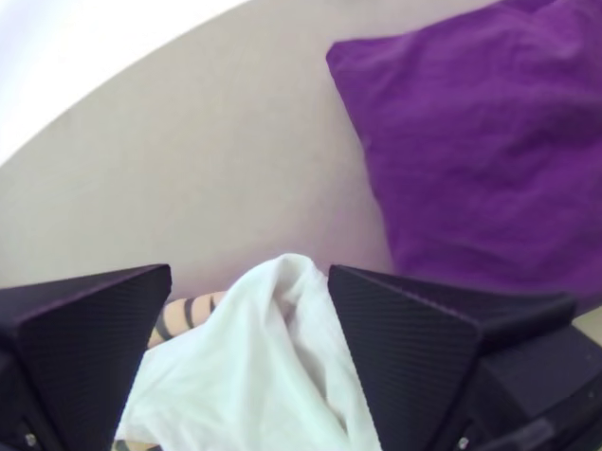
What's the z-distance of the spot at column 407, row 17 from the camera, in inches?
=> 7.6 inches
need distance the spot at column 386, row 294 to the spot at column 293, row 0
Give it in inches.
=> 9.0 inches
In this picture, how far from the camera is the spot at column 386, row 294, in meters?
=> 0.083 meters
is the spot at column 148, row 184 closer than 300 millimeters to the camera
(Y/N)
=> Y
